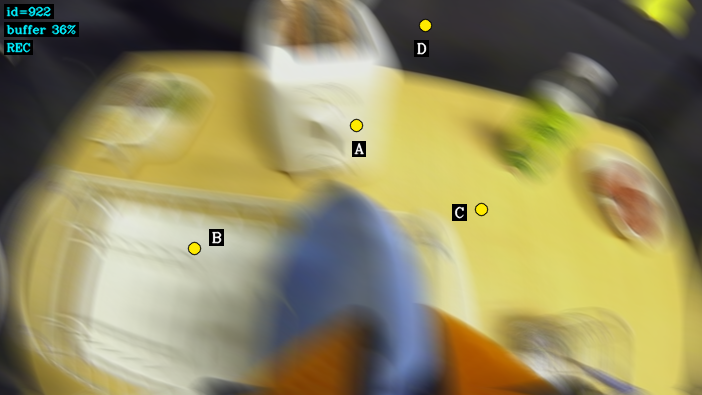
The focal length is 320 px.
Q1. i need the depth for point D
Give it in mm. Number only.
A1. 466

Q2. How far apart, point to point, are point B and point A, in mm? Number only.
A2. 220

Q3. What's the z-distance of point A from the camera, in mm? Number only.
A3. 301

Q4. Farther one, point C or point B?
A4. point C

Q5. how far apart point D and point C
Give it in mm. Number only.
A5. 372

